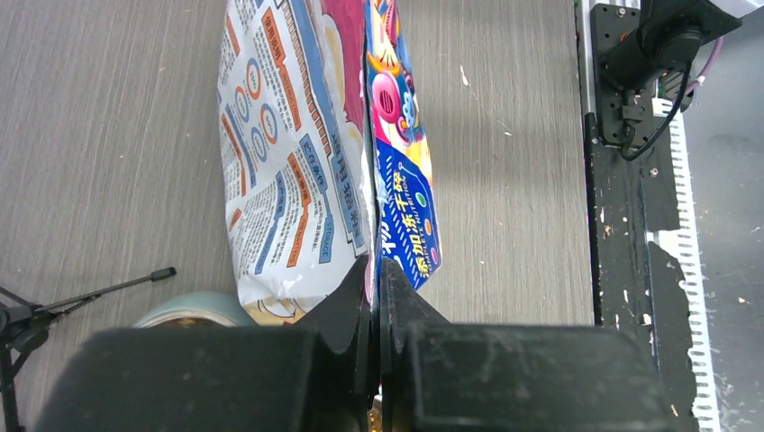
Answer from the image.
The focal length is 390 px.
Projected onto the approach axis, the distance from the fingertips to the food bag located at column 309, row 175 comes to 0.075 meters.
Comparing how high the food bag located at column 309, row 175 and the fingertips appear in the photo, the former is higher.
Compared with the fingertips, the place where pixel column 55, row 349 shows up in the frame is lower.
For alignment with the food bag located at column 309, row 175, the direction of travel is left.
